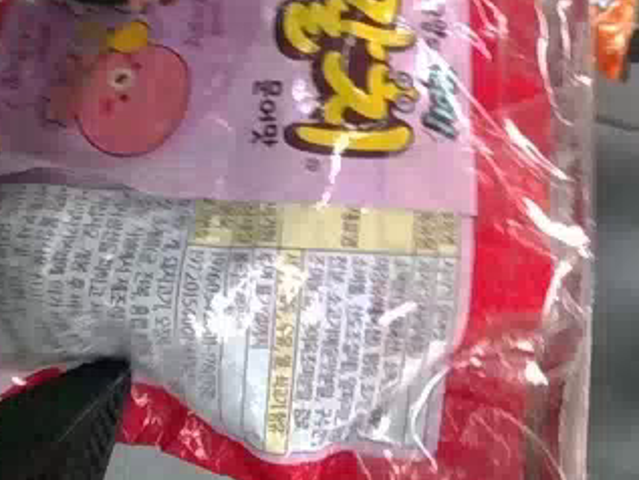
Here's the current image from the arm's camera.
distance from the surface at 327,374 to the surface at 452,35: 7 centimetres.
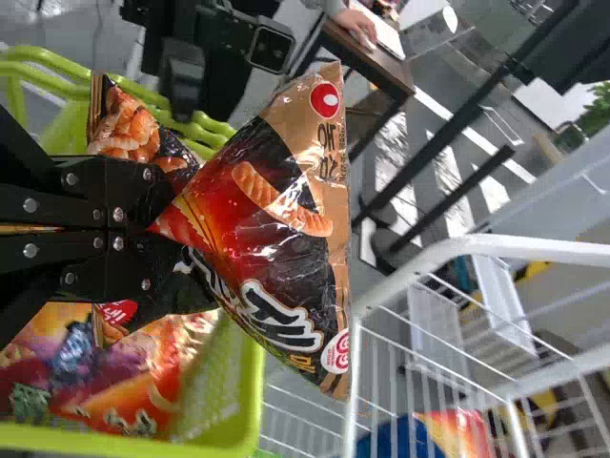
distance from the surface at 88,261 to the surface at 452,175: 381 centimetres.
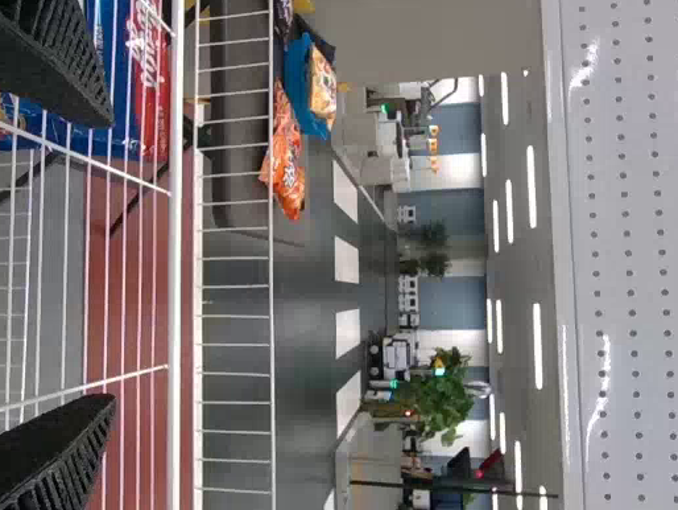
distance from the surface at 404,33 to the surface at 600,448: 171 centimetres.
